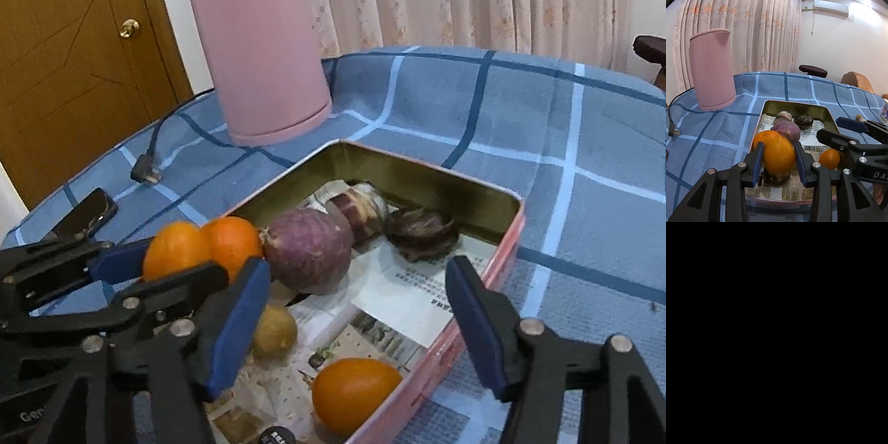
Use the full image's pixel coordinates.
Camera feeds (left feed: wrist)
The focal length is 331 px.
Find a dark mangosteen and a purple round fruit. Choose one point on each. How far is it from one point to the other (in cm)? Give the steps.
Dark mangosteen: at (422, 233), depth: about 18.2 cm
Purple round fruit: at (308, 251), depth: about 16.6 cm
Difference across the image: about 6.2 cm
Depth difference = 18.2 - 16.6 = 1.6 cm
Total distance = sqrt(difference across the image^2 + depth difference^2) = sqrt(6.2^2 + 1.6^2) = 6.4 cm
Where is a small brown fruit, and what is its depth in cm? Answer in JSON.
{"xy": [273, 329], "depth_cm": 14.6}
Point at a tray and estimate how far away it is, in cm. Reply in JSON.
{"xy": [513, 235], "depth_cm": 14.9}
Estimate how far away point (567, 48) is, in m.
1.44
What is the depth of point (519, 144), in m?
0.28
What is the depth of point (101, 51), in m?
0.74
